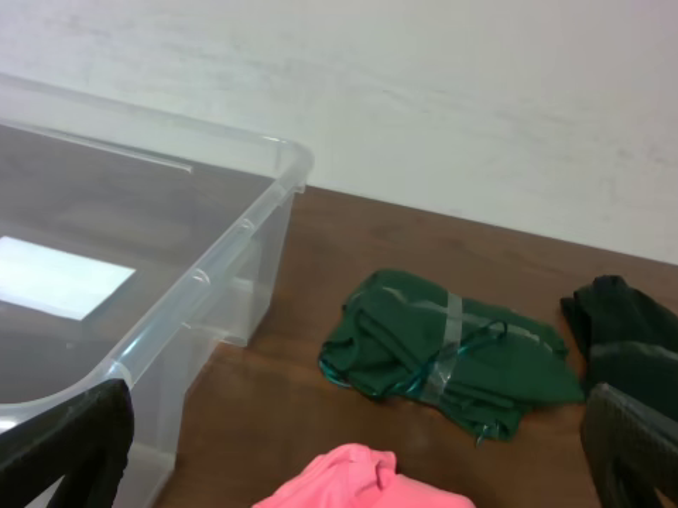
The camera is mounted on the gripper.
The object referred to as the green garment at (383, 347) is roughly 16.3cm long.
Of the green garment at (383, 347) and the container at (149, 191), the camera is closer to the green garment.
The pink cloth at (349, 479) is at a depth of 23.2cm.
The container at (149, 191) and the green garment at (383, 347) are 22.9cm apart.
